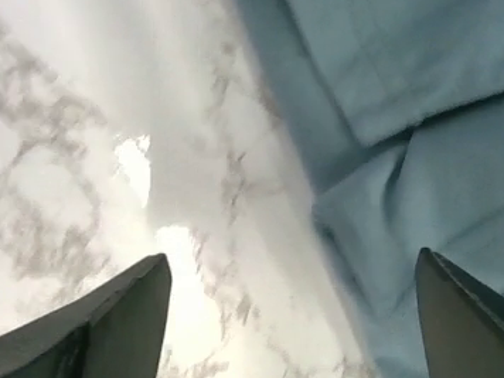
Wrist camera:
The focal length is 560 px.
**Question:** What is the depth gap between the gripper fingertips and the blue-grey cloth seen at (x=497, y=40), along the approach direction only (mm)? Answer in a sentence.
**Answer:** The along-axis distance from the fingertips to the blue-grey cloth seen at (x=497, y=40) works out to 69 millimeters.

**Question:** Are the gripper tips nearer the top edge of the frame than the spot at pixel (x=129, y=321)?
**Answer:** Yes.

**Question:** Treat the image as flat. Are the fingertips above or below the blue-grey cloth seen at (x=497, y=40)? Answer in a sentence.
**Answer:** In the image, the fingertips are below the blue-grey cloth seen at (x=497, y=40).

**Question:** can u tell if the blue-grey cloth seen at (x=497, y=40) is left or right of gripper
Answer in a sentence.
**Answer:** With respect to the fingers, the blue-grey cloth seen at (x=497, y=40) is located on the right.

